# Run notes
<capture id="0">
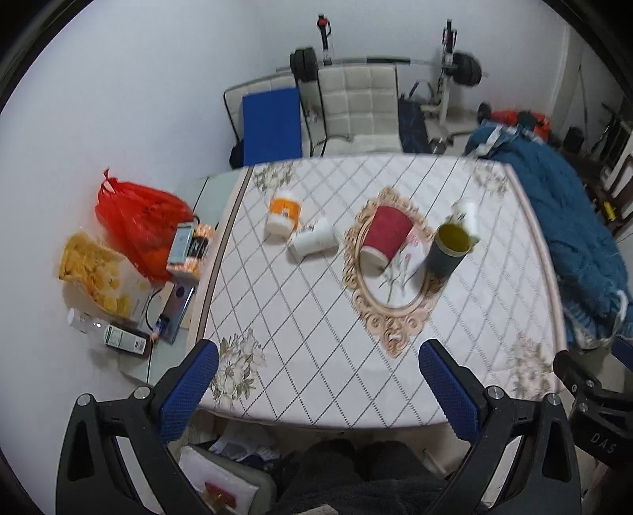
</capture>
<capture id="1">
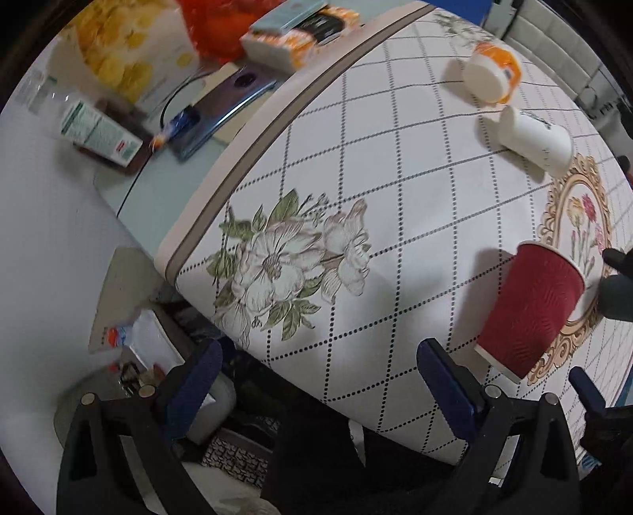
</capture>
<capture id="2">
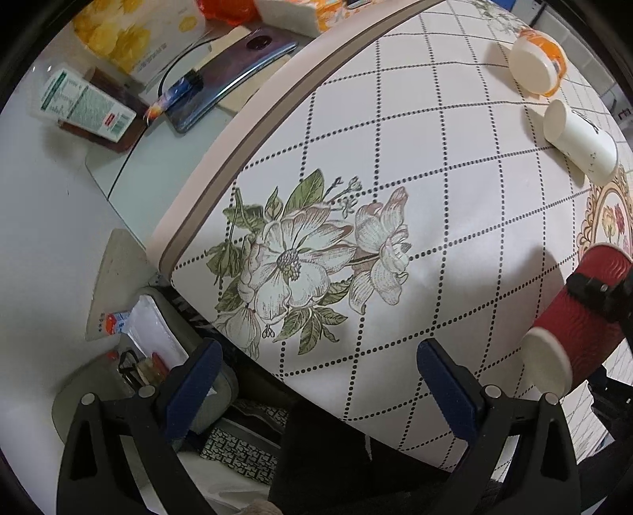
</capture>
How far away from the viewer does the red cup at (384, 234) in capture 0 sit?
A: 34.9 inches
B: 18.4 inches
B
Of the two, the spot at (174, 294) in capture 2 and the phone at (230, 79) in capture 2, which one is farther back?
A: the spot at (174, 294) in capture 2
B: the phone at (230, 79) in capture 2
A
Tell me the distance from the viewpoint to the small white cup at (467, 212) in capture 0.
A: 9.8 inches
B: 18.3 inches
B
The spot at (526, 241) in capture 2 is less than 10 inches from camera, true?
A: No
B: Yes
B
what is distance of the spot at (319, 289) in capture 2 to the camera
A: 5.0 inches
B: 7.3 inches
B
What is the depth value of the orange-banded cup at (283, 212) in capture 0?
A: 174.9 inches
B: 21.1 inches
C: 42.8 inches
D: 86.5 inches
B
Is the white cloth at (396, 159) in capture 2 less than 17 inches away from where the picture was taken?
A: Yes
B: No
A
